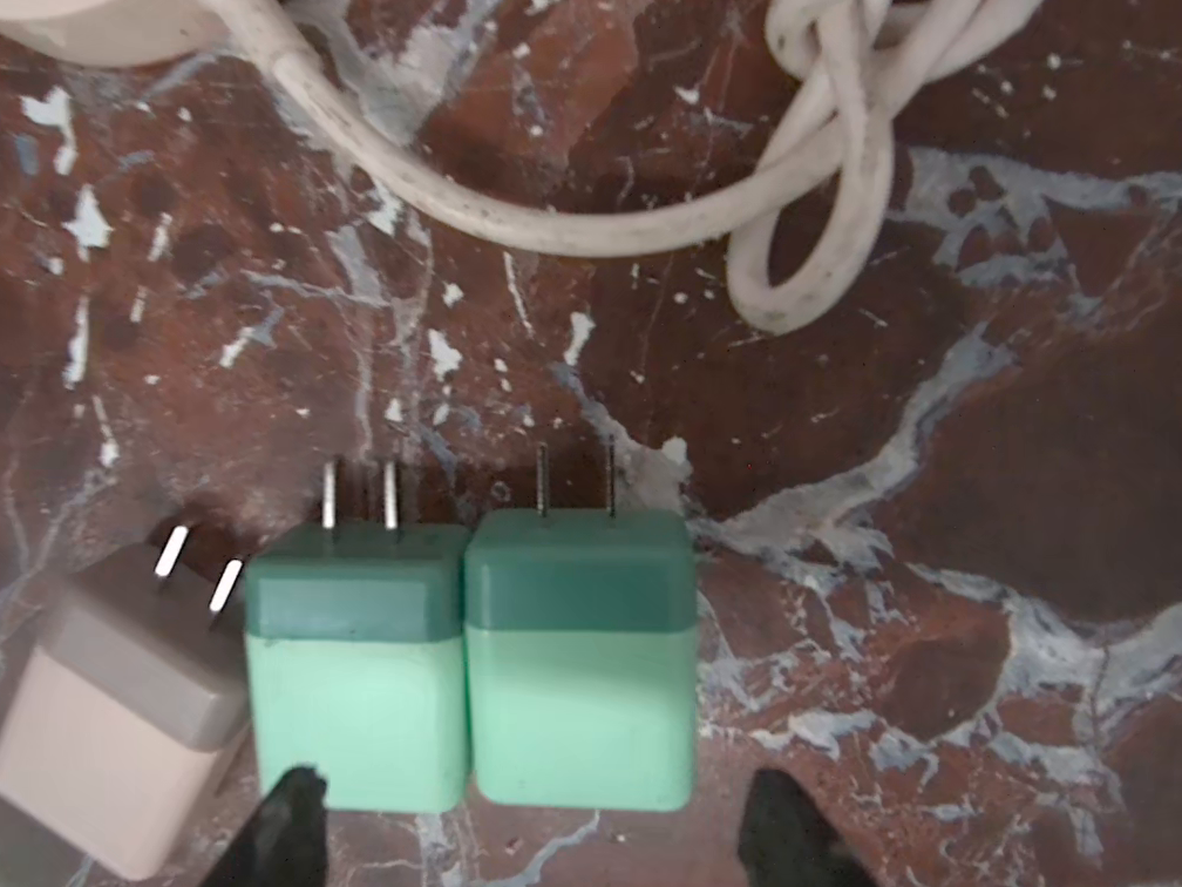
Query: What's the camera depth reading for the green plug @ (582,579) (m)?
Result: 0.14 m
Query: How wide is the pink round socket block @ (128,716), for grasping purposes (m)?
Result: 0.04 m
